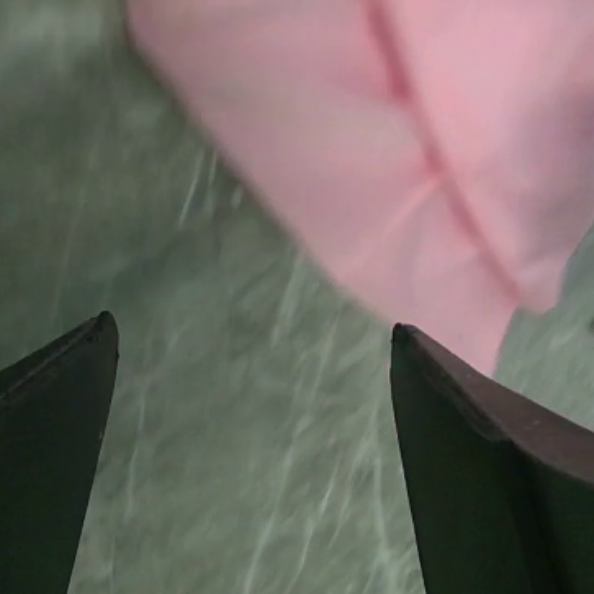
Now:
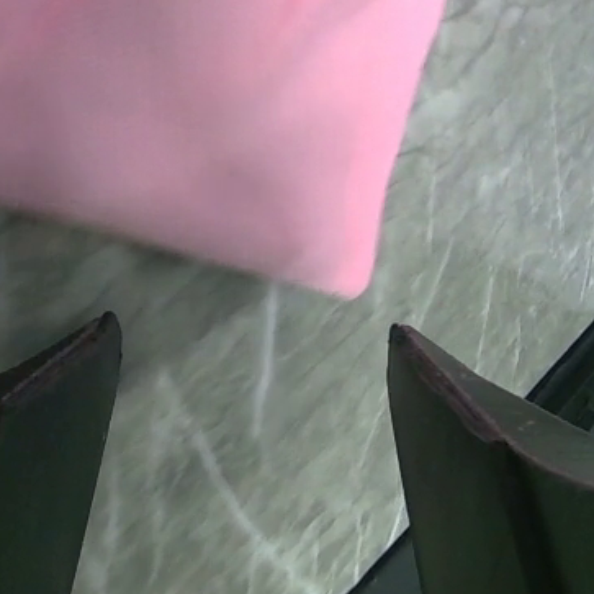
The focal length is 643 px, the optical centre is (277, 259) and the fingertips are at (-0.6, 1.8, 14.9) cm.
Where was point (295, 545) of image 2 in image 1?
[399, 559]
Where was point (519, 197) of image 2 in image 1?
[572, 358]
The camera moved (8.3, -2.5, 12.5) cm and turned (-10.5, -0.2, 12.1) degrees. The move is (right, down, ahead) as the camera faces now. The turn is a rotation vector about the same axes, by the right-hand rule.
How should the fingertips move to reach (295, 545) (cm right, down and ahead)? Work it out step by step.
In image 1: (399, 559)
Lens distortion: small
Corrected for the turn = (399, 559) rotated by (10.5, 0.2, -12.1) degrees = (439, 397)
Disparity in y = 397 - 545 = -148 px
Pixels from centre = 397 - 259 = 138 px
Depth = (focal length × move down - pixels from centre × move ahead) / disparity = (643 × (-2.5) - 138 × 12.5) / (-148) = (-1607.5 - 1725) / (-148) = -3332.5 / (-148) = 22.5 cm
Right of the camera = (x - centre x) × depth / focal length = (295 - 277) × 22.5 / 643 = 0.6 cm
Down from the camera = (y - centre y) × depth / focal length = (545 - 259) × 22.5 / 643 = 10.0 cm
From the fingertips = (right, down, depth) - fingertips = (0.6, 10.0, 22.5) - (-0.6, 1.8, 14.9) = (1.2, 8.2, 7.6) cm
Between the fingers? no
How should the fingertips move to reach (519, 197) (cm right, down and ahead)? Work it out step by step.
In image 1: (572, 358)
Lens distortion: small
Corrected for the turn = (572, 358) rotated by (10.5, 0.2, -12.1) degrees = (576, 176)
Disparity in x = 576 - 519 = 57 px
Pixels from centre = 576 - 277 = 299 px
Depth = (focal length × move right - pixels from centre × move ahead) / disparity = (643 × 8.3 - 299 × 12.5) / 57 = (5336.9 - 3737.5) / 57 = 1599.4 / 57 = 28.1 cm
Right of the camera = (x - centre x) × depth / focal length = (519 - 277) × 28.1 / 643 = 10.6 cm
Down from the camera = (y - centre y) × depth / focal length = (197 - 259) × 28.1 / 643 = -2.7 cm
From the fingertips = (right, down, depth) - fingertips = (10.6, -2.7, 28.1) - (-0.6, 1.8, 14.9) = (11.2, -4.5, 13.2) cm
Between the fingers? no
